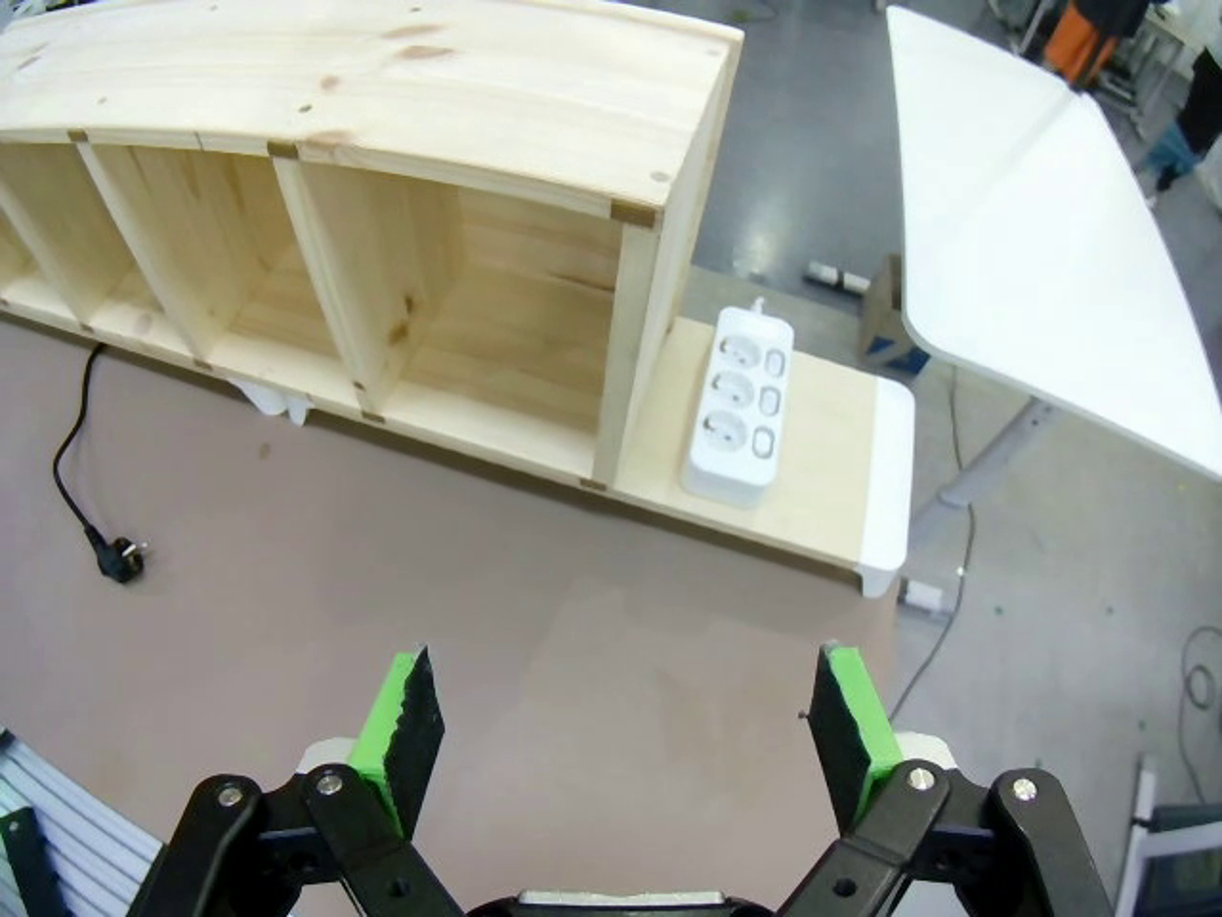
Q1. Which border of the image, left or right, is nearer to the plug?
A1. left

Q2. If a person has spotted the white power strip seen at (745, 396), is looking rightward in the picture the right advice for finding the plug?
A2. no

